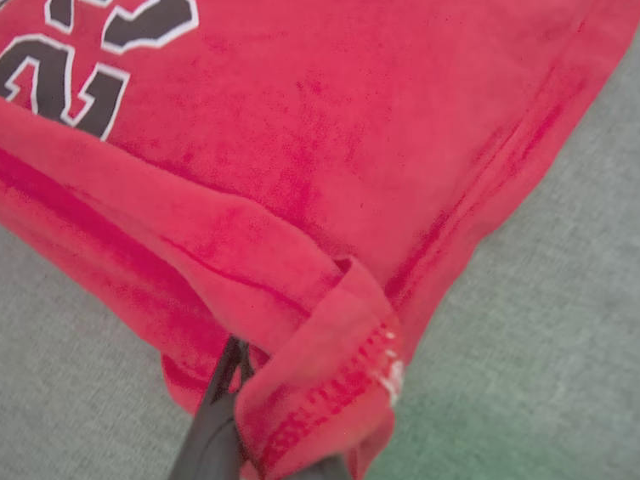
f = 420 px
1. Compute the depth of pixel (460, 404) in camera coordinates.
124 millimeters
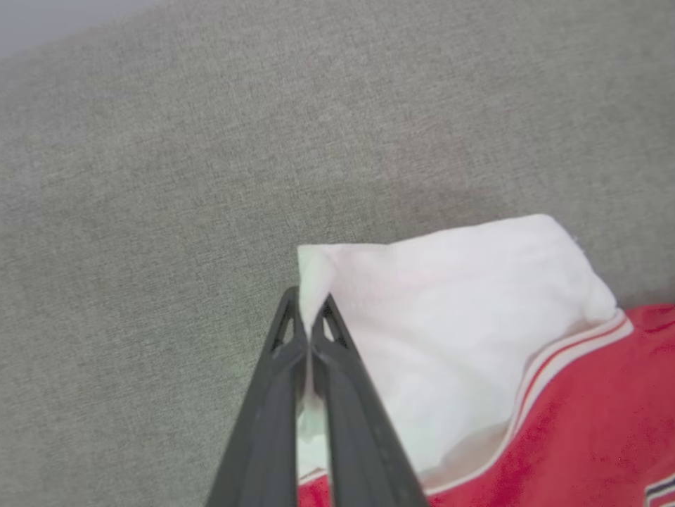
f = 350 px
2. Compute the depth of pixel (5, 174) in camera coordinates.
186 millimeters
